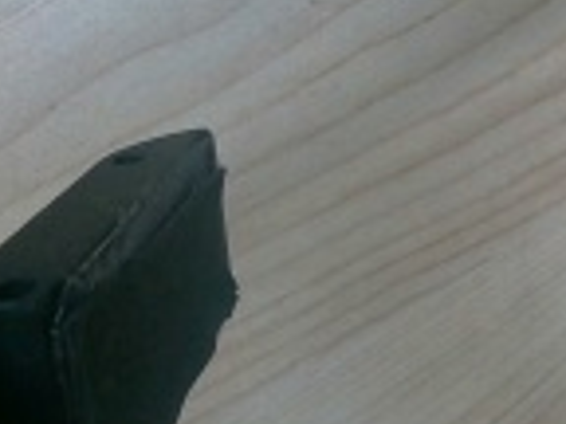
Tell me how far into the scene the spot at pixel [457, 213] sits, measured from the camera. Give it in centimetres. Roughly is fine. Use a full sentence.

Relative to the camera, the spot at pixel [457, 213] sits at a depth of 17 centimeters.

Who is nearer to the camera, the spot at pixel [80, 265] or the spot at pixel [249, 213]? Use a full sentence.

In the depth comparison of the spot at pixel [80, 265] and the spot at pixel [249, 213], the closer one is the spot at pixel [80, 265].

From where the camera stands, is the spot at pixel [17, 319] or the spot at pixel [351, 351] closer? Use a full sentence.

The nearer to the camera, of the spot at pixel [17, 319] and the spot at pixel [351, 351], is the spot at pixel [17, 319].

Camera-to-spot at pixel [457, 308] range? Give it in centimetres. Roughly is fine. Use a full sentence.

The distance from the camera to the spot at pixel [457, 308] is 17 centimeters.

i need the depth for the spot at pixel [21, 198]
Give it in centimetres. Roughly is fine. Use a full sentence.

The scene depth at the spot at pixel [21, 198] is 18 centimeters.

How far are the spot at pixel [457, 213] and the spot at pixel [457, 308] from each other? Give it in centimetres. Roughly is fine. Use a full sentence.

The distance separating the spot at pixel [457, 213] and the spot at pixel [457, 308] is roughly 2 centimeters.

